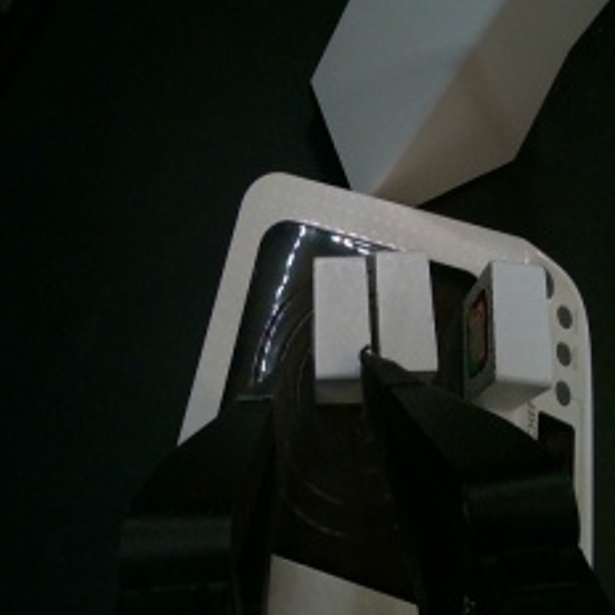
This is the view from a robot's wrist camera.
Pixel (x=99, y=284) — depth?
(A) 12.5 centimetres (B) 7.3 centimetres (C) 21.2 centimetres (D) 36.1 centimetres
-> C
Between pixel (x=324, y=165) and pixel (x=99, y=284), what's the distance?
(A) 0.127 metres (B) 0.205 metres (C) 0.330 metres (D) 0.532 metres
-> A
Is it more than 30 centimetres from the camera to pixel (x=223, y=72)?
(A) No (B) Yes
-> A
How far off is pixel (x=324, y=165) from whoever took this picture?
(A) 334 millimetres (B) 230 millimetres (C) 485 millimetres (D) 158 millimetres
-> B
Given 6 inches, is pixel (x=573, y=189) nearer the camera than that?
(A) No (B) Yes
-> A
